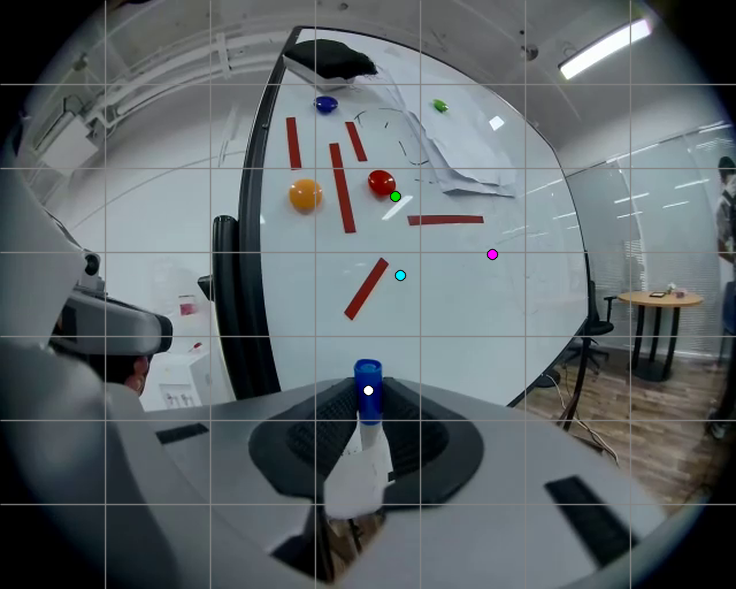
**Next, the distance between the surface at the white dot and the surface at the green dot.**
18.2 centimetres

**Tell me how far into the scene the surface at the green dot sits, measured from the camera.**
17.1 centimetres

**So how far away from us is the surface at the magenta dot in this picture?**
21.7 centimetres

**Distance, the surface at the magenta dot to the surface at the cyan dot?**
15.8 centimetres

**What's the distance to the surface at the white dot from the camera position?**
10.0 centimetres

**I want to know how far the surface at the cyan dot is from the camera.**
17.1 centimetres

